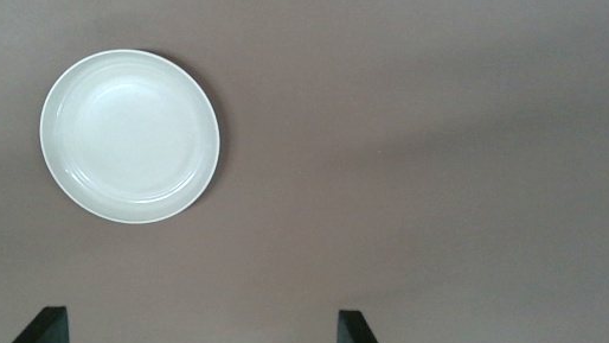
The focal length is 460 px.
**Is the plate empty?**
Yes, the plate is empty.

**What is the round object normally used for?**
It is normally used for serving food.

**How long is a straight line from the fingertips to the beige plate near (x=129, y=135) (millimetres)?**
384

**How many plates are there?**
One plate.

